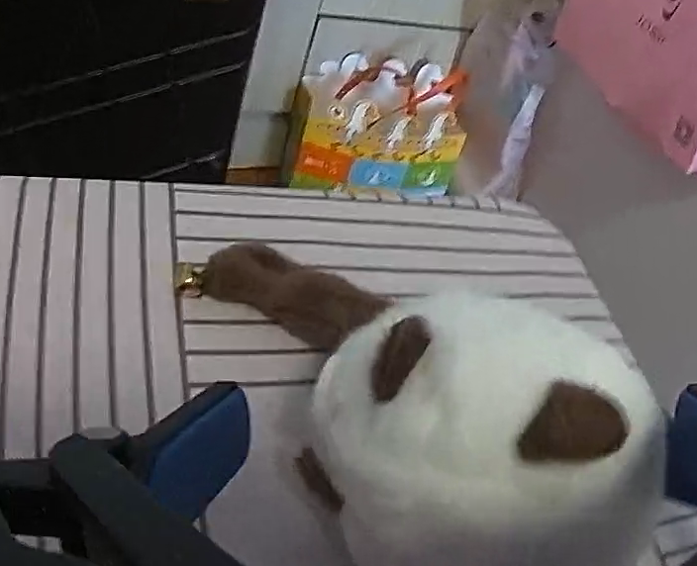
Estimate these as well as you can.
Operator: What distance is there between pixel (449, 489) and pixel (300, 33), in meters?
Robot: 0.981 meters
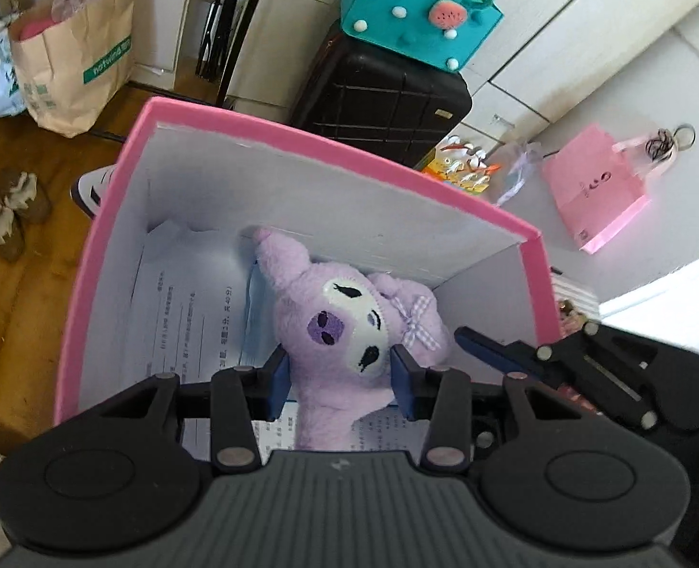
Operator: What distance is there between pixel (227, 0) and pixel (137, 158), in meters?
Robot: 1.056 meters
